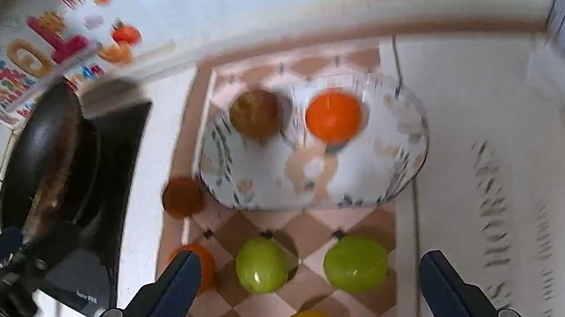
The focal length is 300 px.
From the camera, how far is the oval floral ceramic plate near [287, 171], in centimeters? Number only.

36.0

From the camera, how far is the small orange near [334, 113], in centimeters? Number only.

31.5

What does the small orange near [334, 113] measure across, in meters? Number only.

0.060

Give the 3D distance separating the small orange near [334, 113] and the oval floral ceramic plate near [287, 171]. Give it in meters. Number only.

0.092

